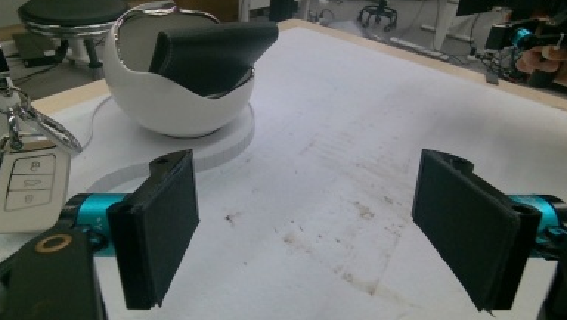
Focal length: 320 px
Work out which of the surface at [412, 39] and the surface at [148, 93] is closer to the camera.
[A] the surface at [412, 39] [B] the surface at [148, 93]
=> [B]
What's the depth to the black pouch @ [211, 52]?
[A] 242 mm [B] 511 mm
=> [A]
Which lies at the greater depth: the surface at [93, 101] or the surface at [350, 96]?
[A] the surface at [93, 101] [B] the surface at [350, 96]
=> [B]
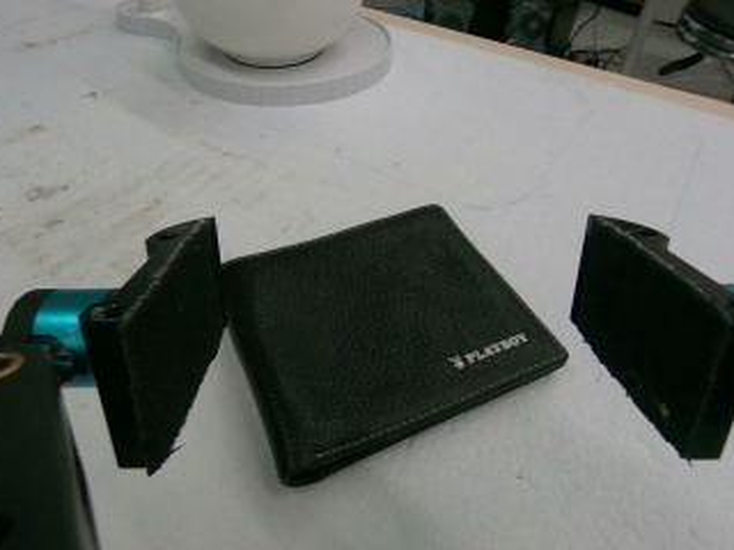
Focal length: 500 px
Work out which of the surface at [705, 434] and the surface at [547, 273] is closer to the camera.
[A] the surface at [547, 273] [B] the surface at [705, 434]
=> [B]
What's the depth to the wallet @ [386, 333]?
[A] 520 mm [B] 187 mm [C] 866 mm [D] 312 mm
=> [B]
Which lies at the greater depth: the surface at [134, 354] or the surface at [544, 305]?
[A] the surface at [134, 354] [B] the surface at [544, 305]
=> [B]
